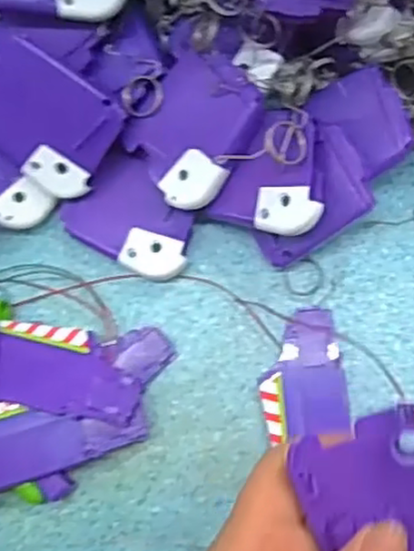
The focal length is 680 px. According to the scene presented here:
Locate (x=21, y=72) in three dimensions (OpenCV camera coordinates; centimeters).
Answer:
(-7.8, -8.8, 30.8)

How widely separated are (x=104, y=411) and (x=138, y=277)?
0.06 m

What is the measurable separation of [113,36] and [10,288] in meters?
0.12

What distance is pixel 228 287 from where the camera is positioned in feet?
1.06

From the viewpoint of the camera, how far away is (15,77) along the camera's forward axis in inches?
12.18

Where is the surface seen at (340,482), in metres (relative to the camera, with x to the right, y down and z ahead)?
(0.044, 0.068, 0.222)

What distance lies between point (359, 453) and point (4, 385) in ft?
0.55

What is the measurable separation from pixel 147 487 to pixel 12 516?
6.0 centimetres

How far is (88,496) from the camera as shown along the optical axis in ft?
1.05

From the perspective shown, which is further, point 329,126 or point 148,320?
point 148,320

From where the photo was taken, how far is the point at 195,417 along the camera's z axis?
12.49 inches

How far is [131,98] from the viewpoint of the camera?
0.31 meters

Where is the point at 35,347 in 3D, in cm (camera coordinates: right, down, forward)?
(-7.4, 3.1, 32.0)

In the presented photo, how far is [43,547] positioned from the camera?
319 mm

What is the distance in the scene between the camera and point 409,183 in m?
0.32

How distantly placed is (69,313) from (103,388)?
44mm

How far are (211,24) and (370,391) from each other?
174 millimetres

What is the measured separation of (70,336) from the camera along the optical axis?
12.58 inches

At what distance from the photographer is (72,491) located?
1.048 ft

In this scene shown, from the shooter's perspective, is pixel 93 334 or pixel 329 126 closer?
pixel 329 126
